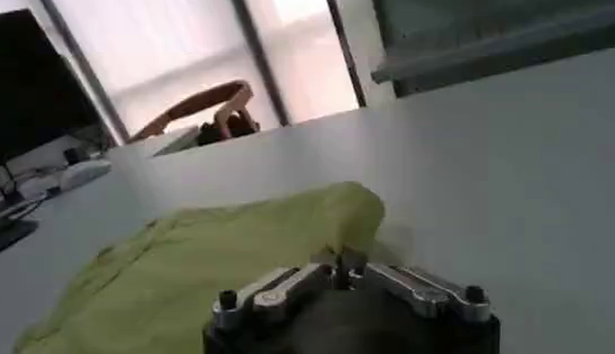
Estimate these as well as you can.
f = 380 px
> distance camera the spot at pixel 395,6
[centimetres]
Approximately 129 centimetres
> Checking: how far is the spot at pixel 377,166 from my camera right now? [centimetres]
Approximately 37 centimetres
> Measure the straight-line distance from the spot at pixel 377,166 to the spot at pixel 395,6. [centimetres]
Approximately 111 centimetres
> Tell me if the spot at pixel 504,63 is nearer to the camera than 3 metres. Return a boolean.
True
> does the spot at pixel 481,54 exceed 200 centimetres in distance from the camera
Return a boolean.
False
